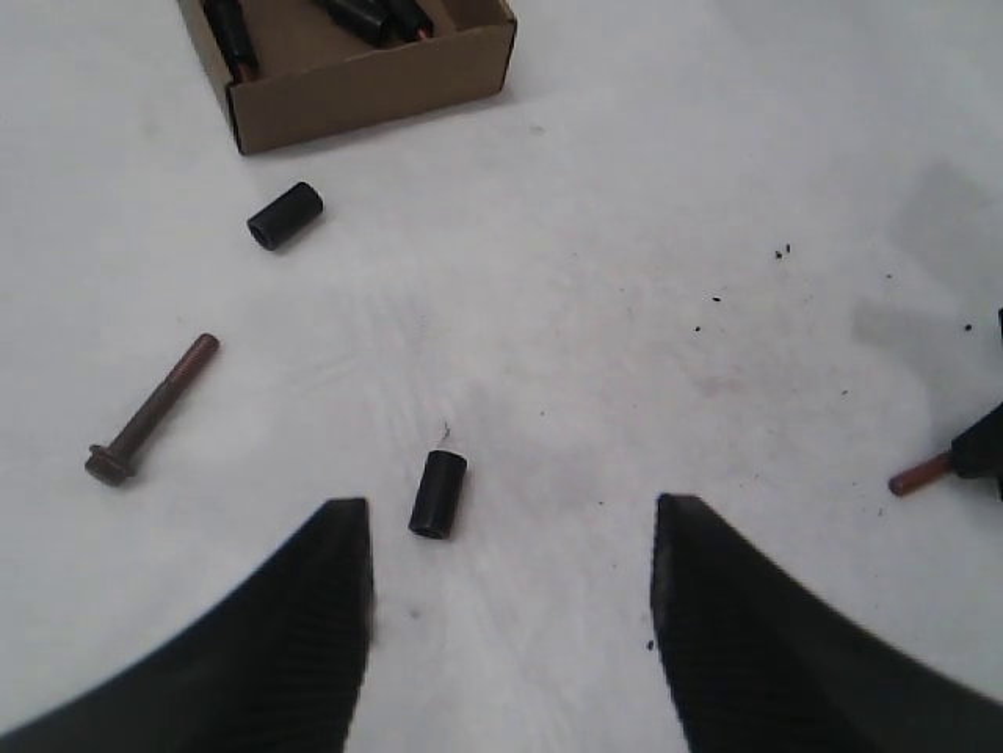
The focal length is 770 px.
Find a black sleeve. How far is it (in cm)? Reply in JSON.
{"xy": [441, 493], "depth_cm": 31.8}
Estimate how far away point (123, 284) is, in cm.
35.0
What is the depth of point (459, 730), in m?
0.294
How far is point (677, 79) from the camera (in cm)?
46.6
